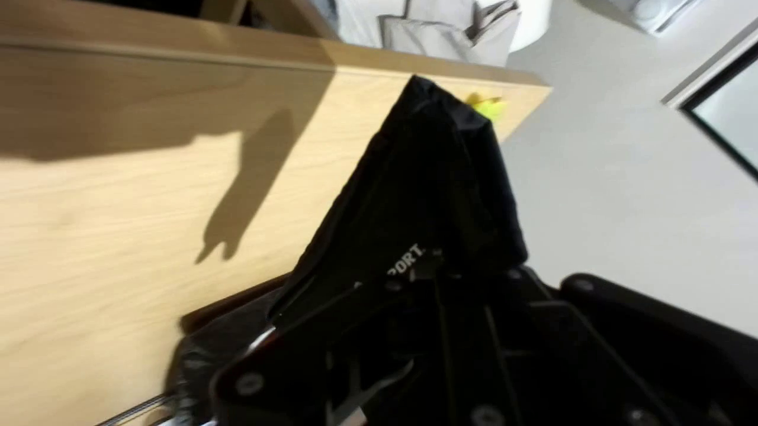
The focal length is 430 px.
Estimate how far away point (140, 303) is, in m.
0.310
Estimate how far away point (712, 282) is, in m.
1.292
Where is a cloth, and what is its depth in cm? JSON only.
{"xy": [448, 28], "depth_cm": 93.7}
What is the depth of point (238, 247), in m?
0.329
